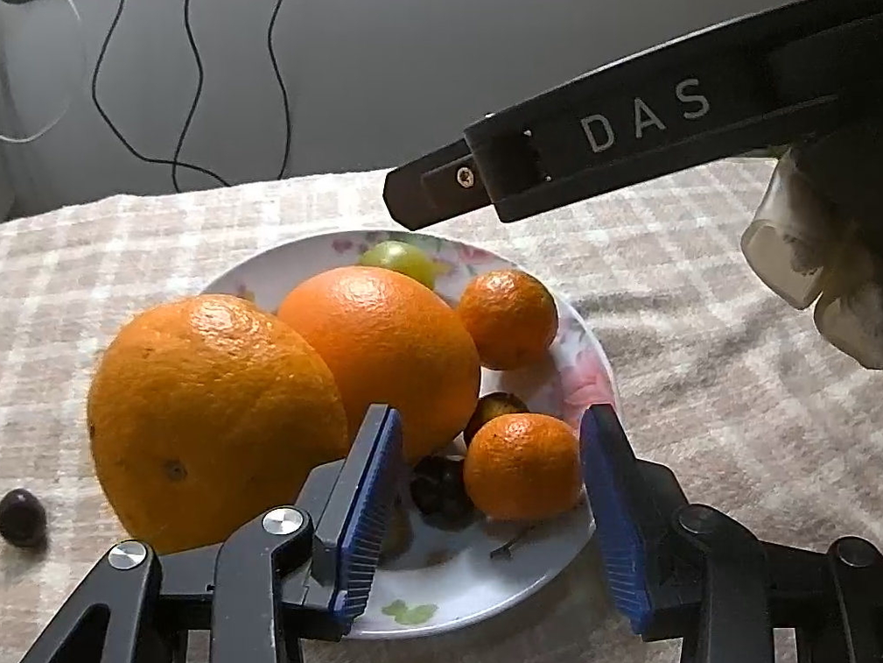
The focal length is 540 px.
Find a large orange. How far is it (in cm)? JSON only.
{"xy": [392, 344], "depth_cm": 15.8}
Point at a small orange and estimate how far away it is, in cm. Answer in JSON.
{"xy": [523, 458], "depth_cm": 14.7}
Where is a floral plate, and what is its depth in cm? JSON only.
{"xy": [450, 581], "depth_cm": 14.3}
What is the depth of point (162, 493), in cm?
9.8
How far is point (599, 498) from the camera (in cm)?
9.4
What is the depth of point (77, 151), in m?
0.467
